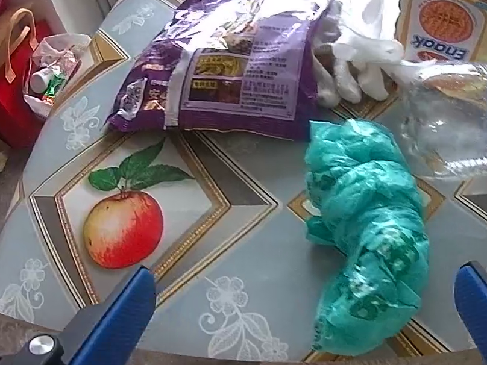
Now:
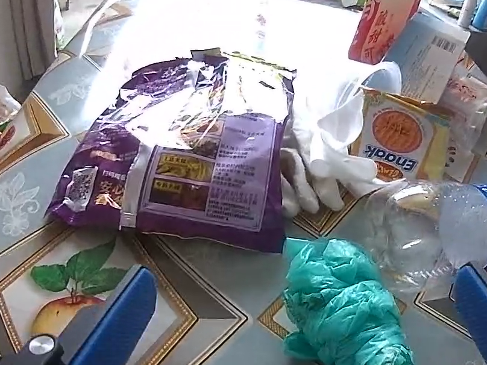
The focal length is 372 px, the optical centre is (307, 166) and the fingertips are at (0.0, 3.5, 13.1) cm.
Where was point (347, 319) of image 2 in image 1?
[352, 197]
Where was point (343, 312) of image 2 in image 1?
[349, 190]
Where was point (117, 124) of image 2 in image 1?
[166, 39]
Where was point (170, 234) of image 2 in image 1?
[209, 129]
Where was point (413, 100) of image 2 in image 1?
out of view
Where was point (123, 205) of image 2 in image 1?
[167, 106]
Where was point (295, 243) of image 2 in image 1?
[317, 125]
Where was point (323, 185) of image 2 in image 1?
[366, 75]
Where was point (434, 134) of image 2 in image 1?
[486, 22]
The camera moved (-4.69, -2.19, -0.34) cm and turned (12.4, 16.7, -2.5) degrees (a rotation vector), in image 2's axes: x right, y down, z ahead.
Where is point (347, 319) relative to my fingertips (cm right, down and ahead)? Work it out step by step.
Match in image 1: (352, 197)
Lens distortion: large, but it has little effect on this depth
Without the rotation = (352, 197) rotated by (-12.4, -16.7, 2.5) degrees = (239, 282)
Parallax in x = 239 − 347 = -108 px
Pixels from centre = 239 − 307 = -68 px
Depth = (focal length × move right − pixels from centre × move ahead) ÷ parallax = (372 × (-4.69) − (-68) × (-0.34)) ÷ (-108) = (-1744.68 − 23.12) ÷ (-108) = -1767.8 ÷ (-108) = 16.4 cm
Right of the camera ≈ 1.9 cm
Down from the camera ≈ 7.2 cm
Offset = (right, down, depth) − fingertips = (1.9, 7.2, 16.4) − (0.0, 3.5, 13.1) = (1.9, 3.7, 3.3) cm
Between the fingers? no
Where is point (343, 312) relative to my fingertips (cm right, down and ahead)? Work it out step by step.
Match in image 1: (349, 190)
Lens distortion: small
Without the rotation = (349, 190) rotated by (-12.4, -16.7, 2.5) degrees = (236, 274)
Parallax in x = 236 − 343 = -107 px
Pixels from centre = 236 − 307 = -71 px
Depth = (focal length × move right − pixels from centre × move ahead) ÷ parallax = (372 × (-4.69) − (-71) × (-0.34)) ÷ (-107) = (-1744.68 − 24.14) ÷ (-107) = -1768.82 ÷ (-107) = 16.5 cm
Right of the camera ≈ 1.7 cm
Down from the camera ≈ 6.8 cm
Offset = (right, down, depth) − fingertips = (1.7, 6.8, 16.5) − (0.0, 3.5, 13.1) = (1.7, 3.3, 3.4) cm
Between the fingers? no
